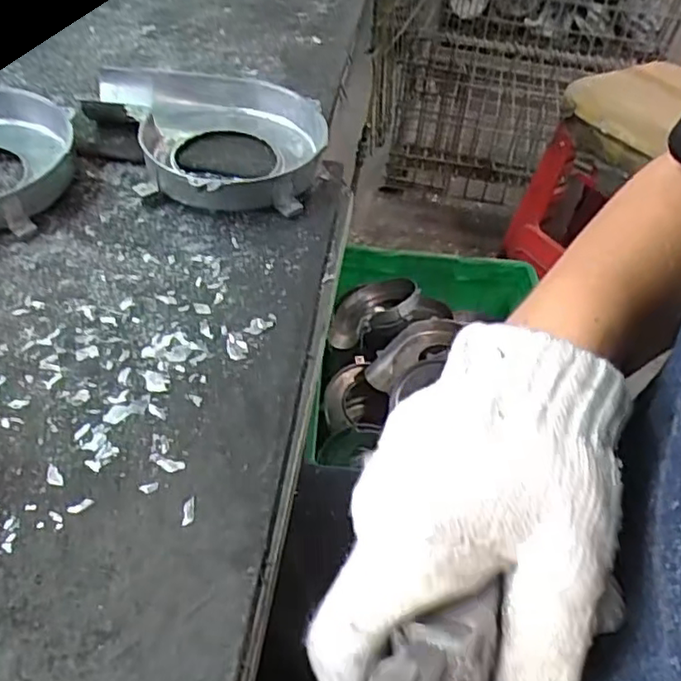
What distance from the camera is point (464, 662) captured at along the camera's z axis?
0.173 metres

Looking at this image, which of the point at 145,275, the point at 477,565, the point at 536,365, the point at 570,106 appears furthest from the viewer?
the point at 570,106

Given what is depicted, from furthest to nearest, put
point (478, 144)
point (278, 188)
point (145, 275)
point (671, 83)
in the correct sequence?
point (478, 144)
point (671, 83)
point (278, 188)
point (145, 275)

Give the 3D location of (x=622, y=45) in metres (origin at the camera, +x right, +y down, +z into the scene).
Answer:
(0.752, -0.787, 1.726)

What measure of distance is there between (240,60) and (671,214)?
479 mm

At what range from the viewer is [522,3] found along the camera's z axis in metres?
1.542

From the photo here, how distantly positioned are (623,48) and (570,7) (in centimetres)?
25.3

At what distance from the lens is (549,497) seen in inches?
7.44

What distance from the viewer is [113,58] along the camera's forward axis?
0.617m

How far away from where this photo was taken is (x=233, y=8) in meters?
0.713

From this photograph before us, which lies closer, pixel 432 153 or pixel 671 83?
pixel 671 83

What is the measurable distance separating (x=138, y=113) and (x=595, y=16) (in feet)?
5.113

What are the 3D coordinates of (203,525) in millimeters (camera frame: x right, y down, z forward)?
(-63, 85, 298)

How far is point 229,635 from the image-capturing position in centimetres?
26.3

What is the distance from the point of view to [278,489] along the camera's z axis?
1.040 feet

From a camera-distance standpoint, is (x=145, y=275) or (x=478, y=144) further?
(x=478, y=144)

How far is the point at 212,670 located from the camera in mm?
253

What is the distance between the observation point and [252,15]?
0.710m

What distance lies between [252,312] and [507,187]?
1.311 m

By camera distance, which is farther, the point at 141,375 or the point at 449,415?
the point at 141,375

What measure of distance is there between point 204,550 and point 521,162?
5.095 ft

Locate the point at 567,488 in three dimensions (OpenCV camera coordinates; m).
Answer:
(0.067, 0.043, 0.190)

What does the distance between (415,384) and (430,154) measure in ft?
2.554
